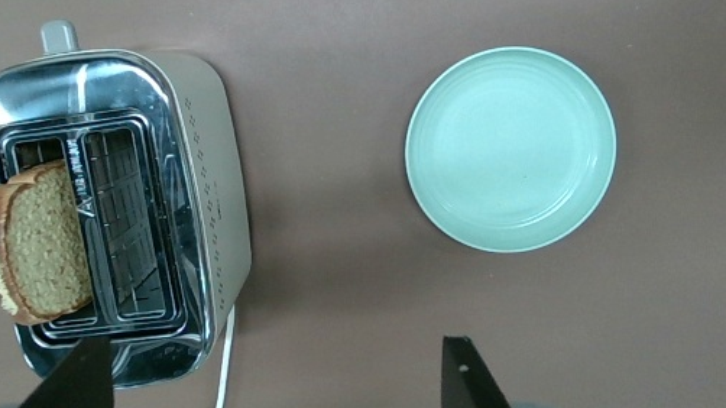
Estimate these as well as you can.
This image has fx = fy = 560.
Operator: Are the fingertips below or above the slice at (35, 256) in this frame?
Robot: Below.
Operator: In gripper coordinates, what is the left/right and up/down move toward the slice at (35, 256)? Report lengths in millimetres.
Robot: Left 179 mm, then down 38 mm.
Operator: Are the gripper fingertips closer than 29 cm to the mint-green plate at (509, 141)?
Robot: No.
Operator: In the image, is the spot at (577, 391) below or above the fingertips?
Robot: Below.
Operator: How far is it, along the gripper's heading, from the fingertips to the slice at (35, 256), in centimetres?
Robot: 21 cm.
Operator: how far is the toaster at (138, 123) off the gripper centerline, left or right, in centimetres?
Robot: Left 11 cm.
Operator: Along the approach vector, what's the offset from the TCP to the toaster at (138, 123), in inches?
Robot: 9 in.
